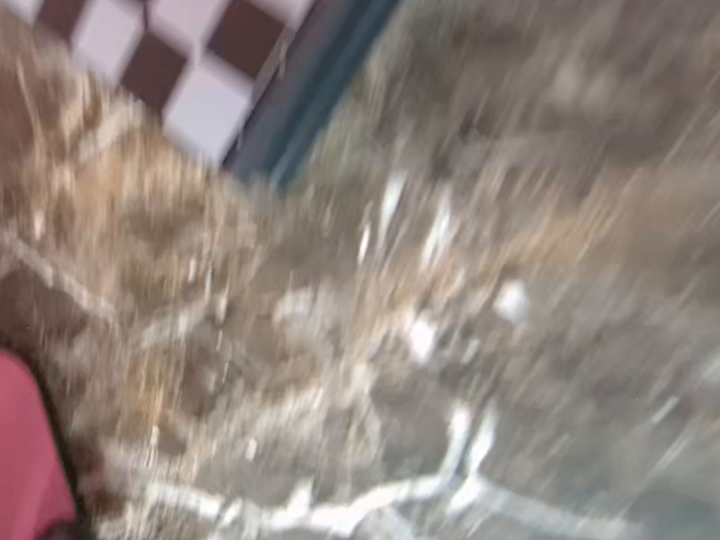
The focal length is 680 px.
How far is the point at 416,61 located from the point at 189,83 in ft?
0.261

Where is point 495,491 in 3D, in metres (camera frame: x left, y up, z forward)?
(-0.039, -0.066, 0.251)

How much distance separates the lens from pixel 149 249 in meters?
0.284

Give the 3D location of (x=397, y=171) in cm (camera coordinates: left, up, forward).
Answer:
(-1.0, 3.3, 25.4)

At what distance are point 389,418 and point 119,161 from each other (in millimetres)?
150

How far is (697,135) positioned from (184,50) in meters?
0.158

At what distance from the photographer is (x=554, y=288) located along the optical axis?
24.3 cm

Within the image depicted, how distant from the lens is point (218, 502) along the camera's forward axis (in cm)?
28.0

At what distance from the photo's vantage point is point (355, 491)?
26.4 cm

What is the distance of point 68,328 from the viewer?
0.300 m

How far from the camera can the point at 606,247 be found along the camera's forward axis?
23.8cm

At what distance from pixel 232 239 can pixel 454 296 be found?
8.6cm

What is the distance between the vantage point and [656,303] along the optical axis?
0.772ft

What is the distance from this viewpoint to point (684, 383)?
23.5 centimetres

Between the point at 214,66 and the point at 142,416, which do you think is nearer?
the point at 214,66

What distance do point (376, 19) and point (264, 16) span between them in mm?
41

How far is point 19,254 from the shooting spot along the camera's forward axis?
30.7 centimetres

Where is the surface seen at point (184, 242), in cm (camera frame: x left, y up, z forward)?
(7.4, 1.0, 27.9)

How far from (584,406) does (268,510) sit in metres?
0.117
